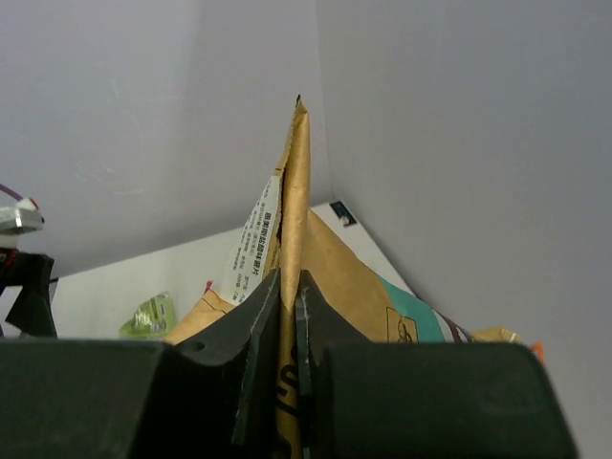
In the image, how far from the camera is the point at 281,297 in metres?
0.118

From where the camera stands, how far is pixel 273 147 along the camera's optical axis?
88.8cm

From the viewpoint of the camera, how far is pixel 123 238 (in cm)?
90.4

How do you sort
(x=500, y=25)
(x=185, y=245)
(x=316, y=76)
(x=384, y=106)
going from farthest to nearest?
(x=185, y=245) → (x=316, y=76) → (x=384, y=106) → (x=500, y=25)

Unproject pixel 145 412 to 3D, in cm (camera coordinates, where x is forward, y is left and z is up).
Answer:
(3.4, 1.5, -1.6)

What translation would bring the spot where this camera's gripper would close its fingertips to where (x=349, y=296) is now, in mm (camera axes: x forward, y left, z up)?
(17, -25, -11)

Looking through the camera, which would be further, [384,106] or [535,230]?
[384,106]

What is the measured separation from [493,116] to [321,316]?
391 millimetres

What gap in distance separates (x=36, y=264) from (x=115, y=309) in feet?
0.886

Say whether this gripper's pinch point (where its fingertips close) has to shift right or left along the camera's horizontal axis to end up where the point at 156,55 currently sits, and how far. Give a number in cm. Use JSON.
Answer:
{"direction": "left", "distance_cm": 28.0}

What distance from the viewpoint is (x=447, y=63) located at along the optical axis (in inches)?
17.59

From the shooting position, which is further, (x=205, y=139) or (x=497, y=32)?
(x=205, y=139)

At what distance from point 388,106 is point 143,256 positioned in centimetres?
64.8

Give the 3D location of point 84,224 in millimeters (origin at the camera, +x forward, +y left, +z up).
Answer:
(852, 509, 25)

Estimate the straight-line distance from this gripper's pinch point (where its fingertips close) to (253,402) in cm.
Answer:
7.8

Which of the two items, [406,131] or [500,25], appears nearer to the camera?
[500,25]

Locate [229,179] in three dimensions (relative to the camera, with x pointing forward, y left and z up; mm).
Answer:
(901, 184, 134)

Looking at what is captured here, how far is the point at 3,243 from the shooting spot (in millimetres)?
464

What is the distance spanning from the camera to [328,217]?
92.9 centimetres

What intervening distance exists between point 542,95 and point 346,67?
0.437m

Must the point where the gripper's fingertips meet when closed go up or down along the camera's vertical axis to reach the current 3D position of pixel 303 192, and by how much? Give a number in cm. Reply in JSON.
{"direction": "up", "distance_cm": 3.2}

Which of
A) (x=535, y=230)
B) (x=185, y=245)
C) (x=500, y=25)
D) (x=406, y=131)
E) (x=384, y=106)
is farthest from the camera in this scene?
(x=185, y=245)

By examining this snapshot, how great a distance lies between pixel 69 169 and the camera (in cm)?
77.6

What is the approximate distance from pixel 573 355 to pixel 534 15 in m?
0.330

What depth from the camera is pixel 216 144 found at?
0.843m

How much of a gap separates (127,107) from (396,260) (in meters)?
0.622

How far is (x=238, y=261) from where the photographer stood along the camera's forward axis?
0.548 feet
